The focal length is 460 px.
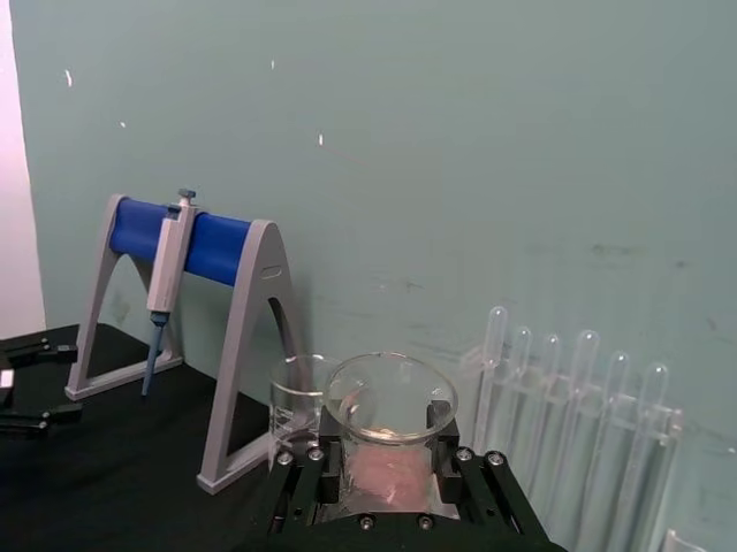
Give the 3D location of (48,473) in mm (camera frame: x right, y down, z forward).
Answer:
(-328, 205, 466)

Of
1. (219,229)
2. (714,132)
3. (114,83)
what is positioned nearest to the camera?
(714,132)

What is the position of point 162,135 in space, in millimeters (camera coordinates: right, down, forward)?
(-304, -212, 676)

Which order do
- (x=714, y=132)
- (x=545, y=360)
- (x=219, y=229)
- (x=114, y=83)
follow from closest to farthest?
1. (x=714, y=132)
2. (x=545, y=360)
3. (x=219, y=229)
4. (x=114, y=83)

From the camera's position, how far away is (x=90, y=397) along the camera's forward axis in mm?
614

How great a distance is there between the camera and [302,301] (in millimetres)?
564

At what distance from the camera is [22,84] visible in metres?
0.93

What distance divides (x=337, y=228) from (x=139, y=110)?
1.394 ft

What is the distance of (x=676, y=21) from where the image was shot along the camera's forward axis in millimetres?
310

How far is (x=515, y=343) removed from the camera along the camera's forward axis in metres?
0.41

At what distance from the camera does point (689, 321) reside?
1.087 feet

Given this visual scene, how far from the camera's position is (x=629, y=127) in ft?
1.10

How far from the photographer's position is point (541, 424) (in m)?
0.41

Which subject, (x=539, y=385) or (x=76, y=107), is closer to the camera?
(x=539, y=385)

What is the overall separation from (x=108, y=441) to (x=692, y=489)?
1.911ft

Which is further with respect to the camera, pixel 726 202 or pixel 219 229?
pixel 219 229

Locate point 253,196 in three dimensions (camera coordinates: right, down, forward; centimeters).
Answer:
(-14.4, -10.3, 58.2)

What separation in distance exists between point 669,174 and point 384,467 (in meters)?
0.31

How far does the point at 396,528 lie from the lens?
101mm

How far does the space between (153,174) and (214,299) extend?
0.745 feet

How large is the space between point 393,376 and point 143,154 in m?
0.70

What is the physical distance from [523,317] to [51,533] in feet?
1.50

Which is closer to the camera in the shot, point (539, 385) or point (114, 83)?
point (539, 385)
